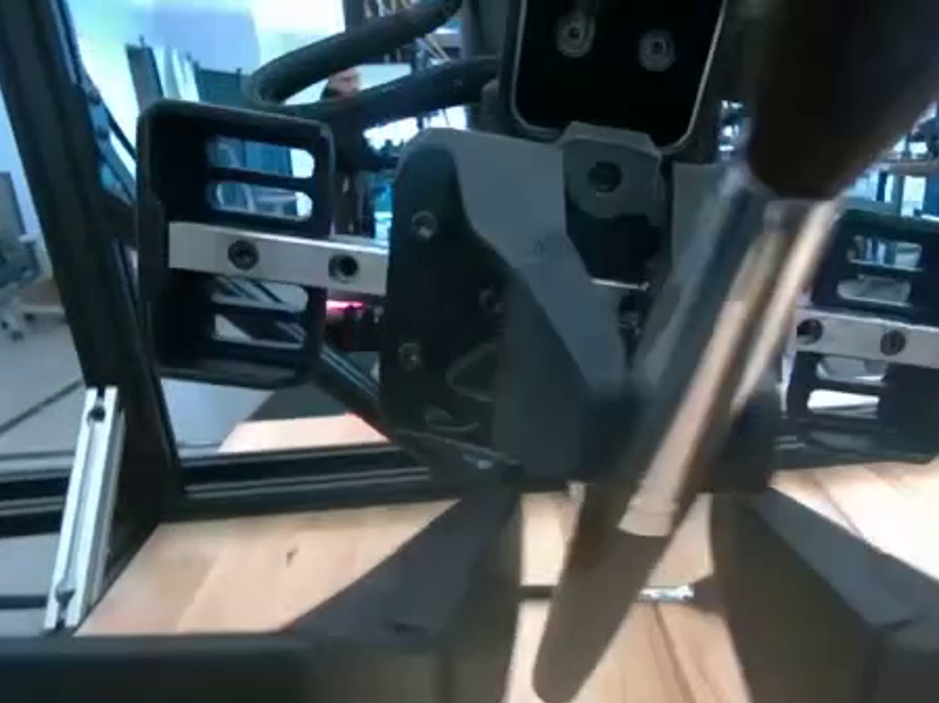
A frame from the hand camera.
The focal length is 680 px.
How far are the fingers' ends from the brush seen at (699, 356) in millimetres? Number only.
42
